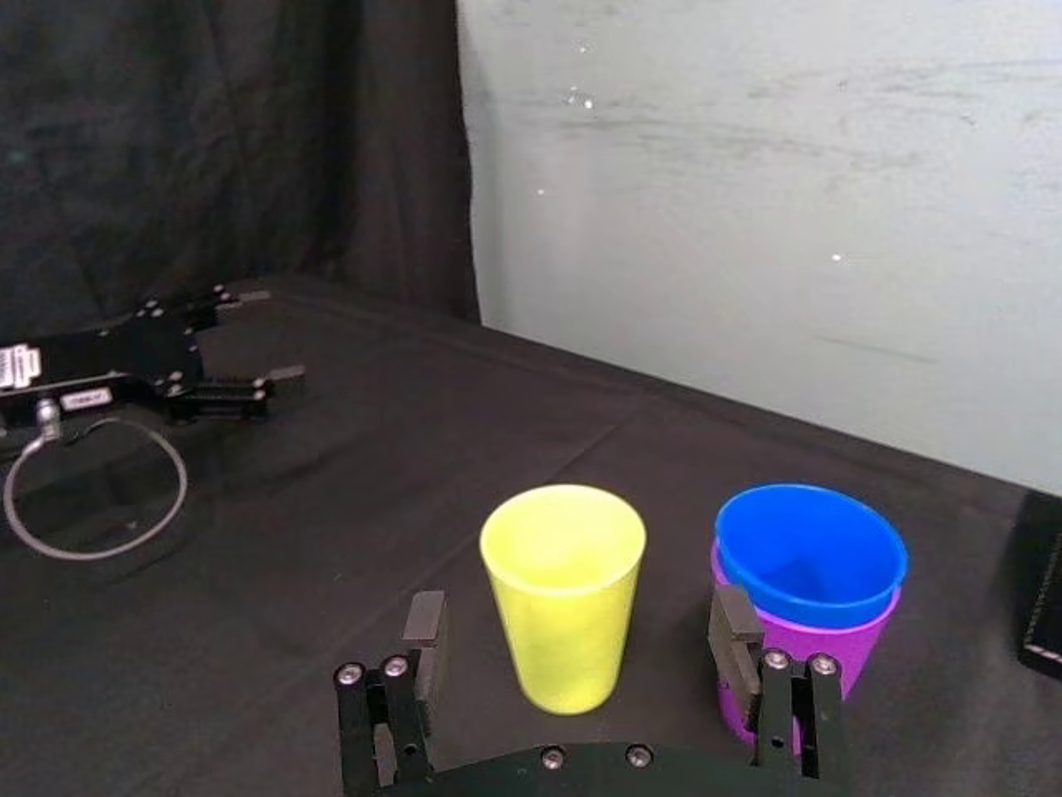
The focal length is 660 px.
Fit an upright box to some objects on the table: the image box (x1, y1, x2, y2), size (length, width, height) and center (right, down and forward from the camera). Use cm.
yellow cup: [480, 485, 645, 714]; [6.3, 6.1, 8.2]; [1.5, 9.0, 27.5] cm

